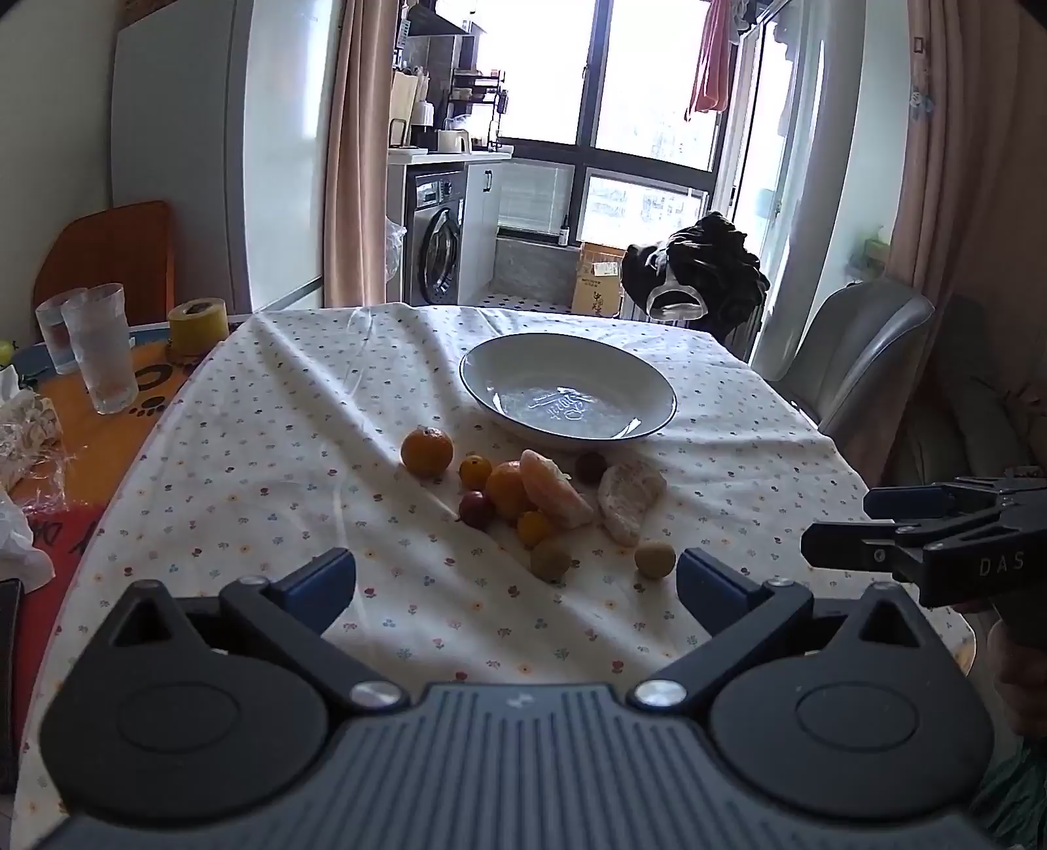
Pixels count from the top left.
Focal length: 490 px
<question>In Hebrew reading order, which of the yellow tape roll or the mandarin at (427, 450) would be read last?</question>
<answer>the yellow tape roll</answer>
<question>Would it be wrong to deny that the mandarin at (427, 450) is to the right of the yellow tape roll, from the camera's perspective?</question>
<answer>yes</answer>
